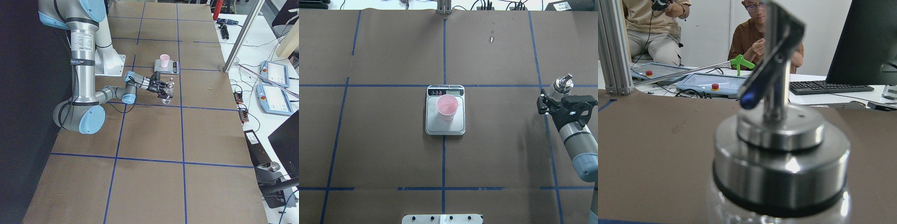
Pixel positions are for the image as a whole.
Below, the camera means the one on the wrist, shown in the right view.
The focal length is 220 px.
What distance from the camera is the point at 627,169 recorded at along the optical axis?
351 mm

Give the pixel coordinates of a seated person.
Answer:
(759, 37)

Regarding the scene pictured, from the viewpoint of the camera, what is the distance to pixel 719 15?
7.422ft

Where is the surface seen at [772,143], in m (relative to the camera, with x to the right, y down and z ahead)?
(0.020, 0.026, 0.171)

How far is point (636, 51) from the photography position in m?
1.537

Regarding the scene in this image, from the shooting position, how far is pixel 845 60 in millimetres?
668

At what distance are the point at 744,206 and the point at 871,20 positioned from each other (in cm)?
66.1

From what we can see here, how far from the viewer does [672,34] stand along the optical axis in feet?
5.195

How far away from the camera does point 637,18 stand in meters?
1.478

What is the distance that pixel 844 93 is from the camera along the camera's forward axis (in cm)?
104.1

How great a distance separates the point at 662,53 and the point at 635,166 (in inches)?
45.20

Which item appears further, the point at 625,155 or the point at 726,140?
the point at 625,155

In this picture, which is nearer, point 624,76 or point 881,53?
point 624,76

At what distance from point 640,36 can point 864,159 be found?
1588mm

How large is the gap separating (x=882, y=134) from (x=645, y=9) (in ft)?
5.293

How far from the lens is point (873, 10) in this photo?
606 mm

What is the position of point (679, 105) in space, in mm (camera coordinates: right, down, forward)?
(-182, -15, 573)
